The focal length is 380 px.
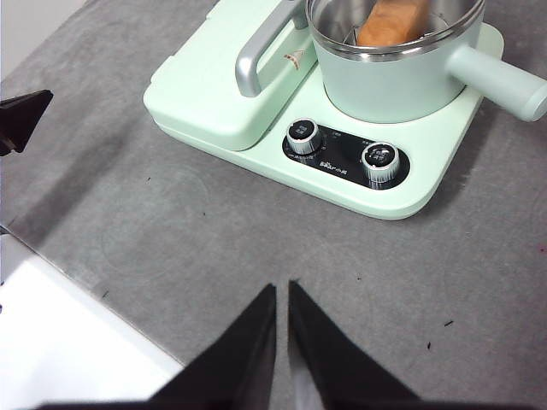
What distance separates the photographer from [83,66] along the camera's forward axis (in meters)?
0.70

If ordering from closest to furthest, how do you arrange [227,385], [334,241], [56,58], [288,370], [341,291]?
1. [227,385]
2. [288,370]
3. [341,291]
4. [334,241]
5. [56,58]

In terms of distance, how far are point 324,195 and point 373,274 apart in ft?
0.30

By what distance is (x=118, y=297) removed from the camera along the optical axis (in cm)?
43.7

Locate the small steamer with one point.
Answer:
(390, 73)

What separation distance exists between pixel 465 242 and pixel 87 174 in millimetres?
496

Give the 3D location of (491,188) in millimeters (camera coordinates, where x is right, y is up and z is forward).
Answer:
(208, 15, 383)

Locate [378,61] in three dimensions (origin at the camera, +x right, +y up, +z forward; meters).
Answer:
(0.083, 0.120, 0.327)

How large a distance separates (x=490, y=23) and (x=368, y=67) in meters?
0.27

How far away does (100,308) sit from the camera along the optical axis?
43.7cm

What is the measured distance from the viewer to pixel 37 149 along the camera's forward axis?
618 mm

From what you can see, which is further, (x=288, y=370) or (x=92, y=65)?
(x=92, y=65)

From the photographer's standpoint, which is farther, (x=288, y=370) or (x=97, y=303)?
(x=97, y=303)

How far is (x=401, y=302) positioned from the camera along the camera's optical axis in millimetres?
353

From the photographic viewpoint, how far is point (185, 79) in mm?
460

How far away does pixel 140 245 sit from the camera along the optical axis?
46.7cm

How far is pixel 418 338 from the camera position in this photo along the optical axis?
0.33 meters

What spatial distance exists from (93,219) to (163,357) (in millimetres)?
222
